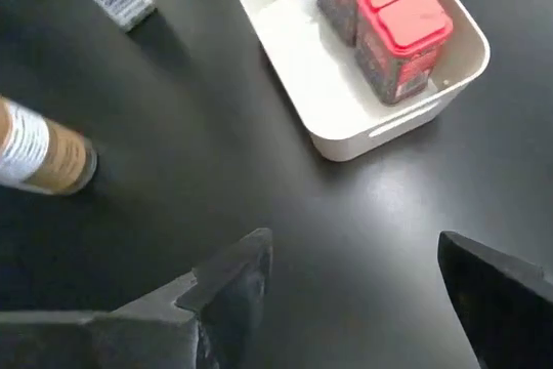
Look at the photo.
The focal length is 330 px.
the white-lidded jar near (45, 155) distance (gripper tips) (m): 0.27
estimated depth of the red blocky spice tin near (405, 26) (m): 0.23
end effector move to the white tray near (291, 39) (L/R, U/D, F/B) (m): left by 0.04; up by 0.08; forward by 0.25
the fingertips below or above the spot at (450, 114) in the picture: below
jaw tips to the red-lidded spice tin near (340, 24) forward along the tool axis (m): 0.24
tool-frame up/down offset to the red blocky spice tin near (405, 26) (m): up by 0.08
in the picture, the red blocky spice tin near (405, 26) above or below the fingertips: above
